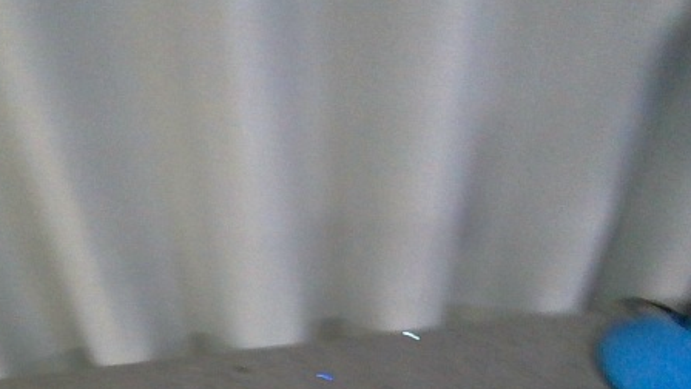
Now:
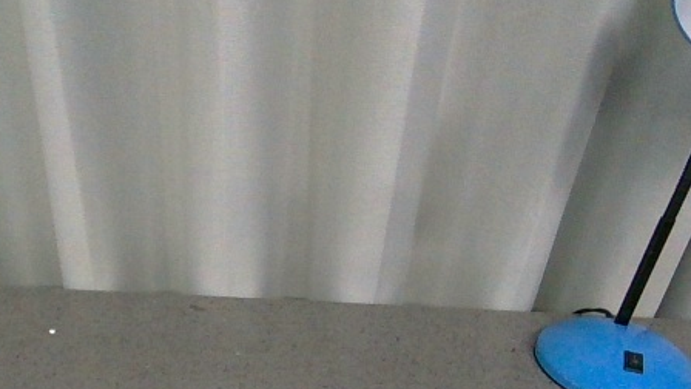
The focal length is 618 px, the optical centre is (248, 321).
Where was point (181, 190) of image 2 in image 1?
[205, 252]
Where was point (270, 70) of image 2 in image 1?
[291, 119]
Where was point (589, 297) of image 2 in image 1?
[638, 282]
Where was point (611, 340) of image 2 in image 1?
[677, 345]
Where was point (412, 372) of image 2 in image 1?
out of view
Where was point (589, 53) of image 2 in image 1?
[645, 52]
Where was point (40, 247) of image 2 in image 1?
[61, 326]
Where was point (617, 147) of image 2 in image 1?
[667, 133]
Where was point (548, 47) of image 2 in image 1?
[596, 49]
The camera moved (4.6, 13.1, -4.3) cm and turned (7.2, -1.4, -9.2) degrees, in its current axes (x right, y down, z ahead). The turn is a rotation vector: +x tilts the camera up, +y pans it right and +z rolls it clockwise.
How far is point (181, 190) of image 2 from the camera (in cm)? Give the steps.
In image 1: (205, 252)
Lens distortion: small
With the camera's turn undone = (205, 252) rotated by (-7.2, 1.4, 9.2) degrees = (226, 325)
Disparity in y = 325 - 190 = 135 px
Pixels from centre = 325 - 321 = 4 px
Depth = (focal length * move down - pixels from centre * move ahead) / disparity = (618 * 13.1 - 4 * (-4.3)) / 135 = (8095.8 - (-17.2)) / 135 = 8113 / 135 = 60.1 cm
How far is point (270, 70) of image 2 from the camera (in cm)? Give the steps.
In image 1: (291, 119)
Lens distortion: small
With the camera's turn undone = (291, 119) rotated by (-7.2, 1.4, 9.2) degrees = (329, 212)
Disparity in y = 212 - 70 = 142 px
Pixels from centre = 212 - 321 = -109 px
Depth = (focal length * move down - pixels from centre * move ahead) / disparity = (618 * 13.1 - (-109) * (-4.3)) / 142 = (8095.8 - 468.7) / 142 = 7627.1 / 142 = 53.7 cm
